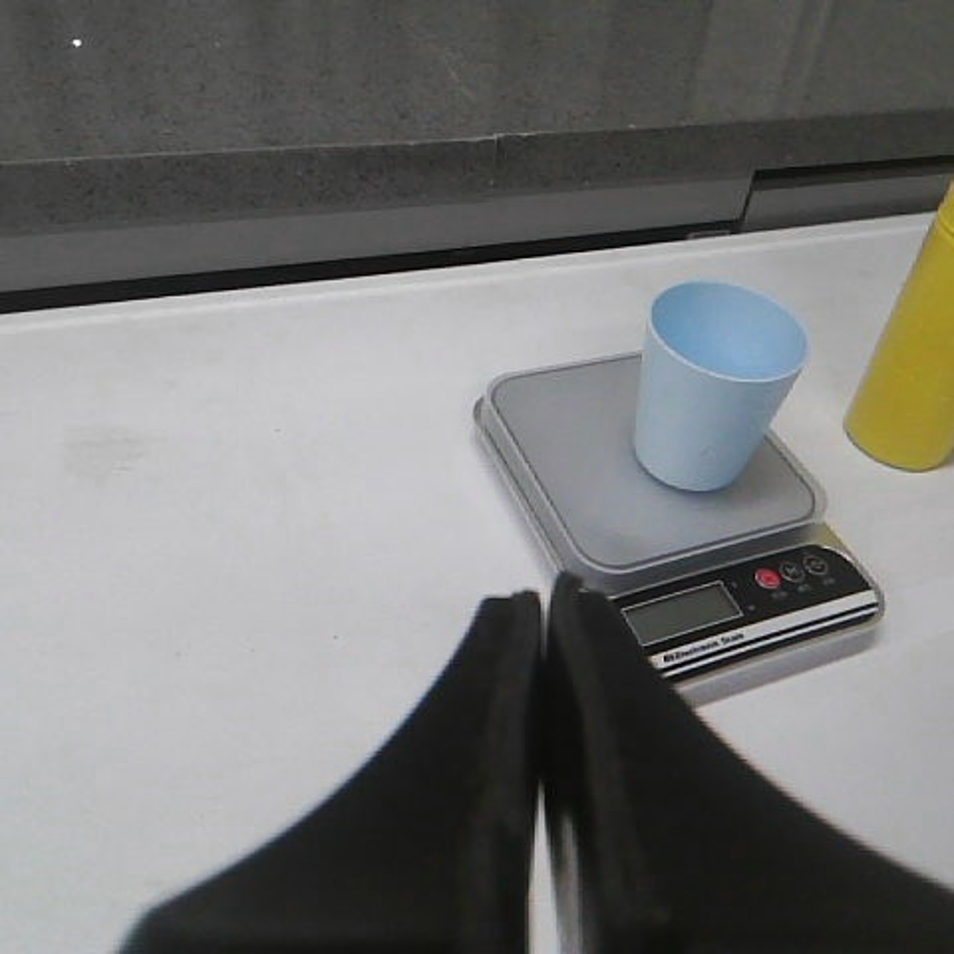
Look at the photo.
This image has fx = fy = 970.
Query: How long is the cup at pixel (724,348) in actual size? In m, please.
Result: 0.100
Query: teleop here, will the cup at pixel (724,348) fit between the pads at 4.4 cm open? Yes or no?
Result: no
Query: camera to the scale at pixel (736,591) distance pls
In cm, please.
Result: 45.9
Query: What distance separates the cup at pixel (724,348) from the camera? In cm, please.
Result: 48.2
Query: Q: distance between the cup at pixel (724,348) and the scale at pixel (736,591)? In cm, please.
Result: 11.8
